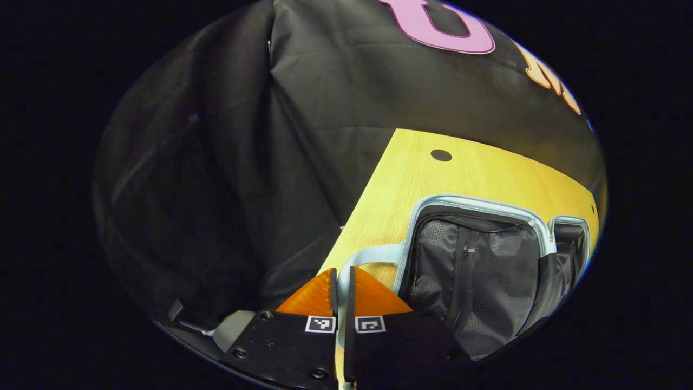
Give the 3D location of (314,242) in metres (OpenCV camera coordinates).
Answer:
(-0.144, 0.228, 0.764)

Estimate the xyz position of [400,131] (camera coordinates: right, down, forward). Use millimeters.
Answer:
(166, -234, 476)

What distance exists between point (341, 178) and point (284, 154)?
0.256 meters

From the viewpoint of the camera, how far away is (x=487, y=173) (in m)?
0.301

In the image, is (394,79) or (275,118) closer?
(394,79)

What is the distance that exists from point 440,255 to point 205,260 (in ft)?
2.133

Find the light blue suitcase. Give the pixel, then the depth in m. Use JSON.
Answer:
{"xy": [476, 203], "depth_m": 0.180}

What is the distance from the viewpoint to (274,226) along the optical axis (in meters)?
0.620

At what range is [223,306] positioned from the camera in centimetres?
42.6

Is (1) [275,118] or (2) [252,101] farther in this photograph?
(1) [275,118]

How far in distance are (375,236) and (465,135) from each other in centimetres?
45.2

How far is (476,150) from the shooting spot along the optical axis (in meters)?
0.365

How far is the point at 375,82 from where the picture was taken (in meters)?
0.388

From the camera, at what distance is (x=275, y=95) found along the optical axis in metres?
0.433

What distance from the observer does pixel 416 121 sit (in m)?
0.443

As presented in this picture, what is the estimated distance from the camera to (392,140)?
441 mm

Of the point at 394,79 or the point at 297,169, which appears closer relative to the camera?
the point at 394,79

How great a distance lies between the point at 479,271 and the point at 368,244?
0.525ft

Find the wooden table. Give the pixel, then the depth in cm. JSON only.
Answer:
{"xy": [411, 168], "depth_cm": 34.6}
